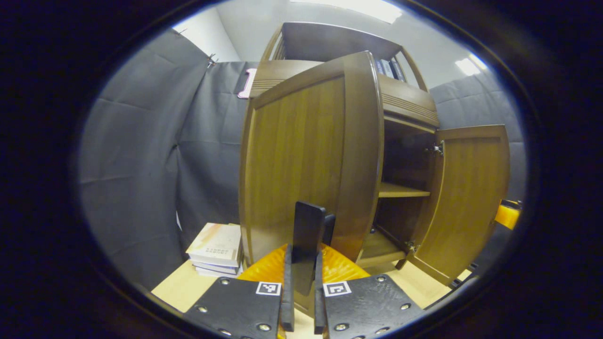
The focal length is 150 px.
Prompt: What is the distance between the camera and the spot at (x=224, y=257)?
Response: 0.361 m

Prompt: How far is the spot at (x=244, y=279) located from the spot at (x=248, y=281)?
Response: 0.005 m

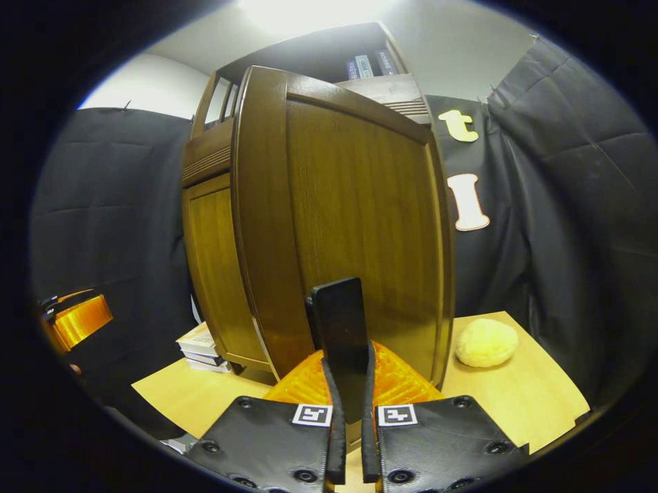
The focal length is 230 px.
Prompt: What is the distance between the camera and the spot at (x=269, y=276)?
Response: 0.149 m

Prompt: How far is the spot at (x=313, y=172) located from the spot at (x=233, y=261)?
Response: 0.298 m

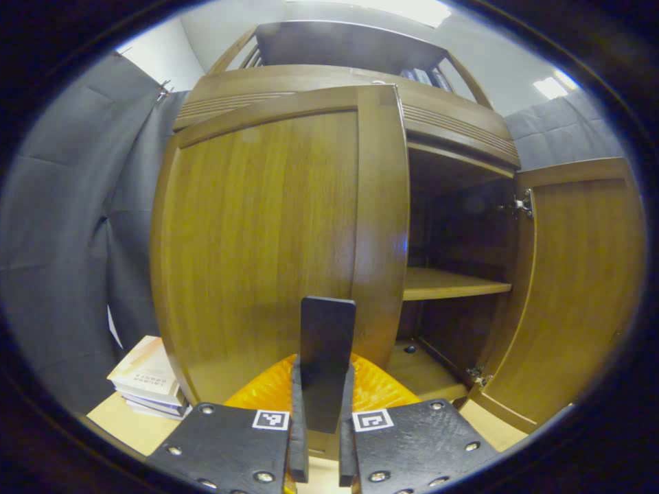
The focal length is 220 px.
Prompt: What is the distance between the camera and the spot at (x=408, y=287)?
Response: 0.306 m

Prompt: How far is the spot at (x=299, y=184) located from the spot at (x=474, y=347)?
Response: 0.494 m

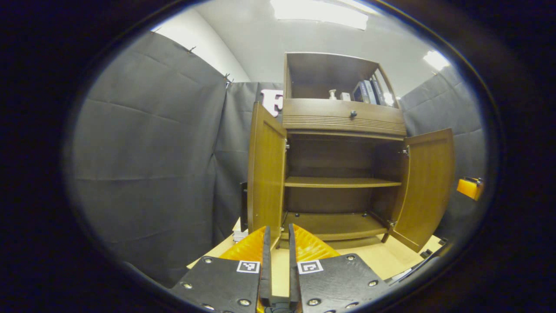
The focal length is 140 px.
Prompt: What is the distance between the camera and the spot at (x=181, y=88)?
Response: 0.703 m

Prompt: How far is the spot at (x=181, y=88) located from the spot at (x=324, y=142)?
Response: 1.097 m

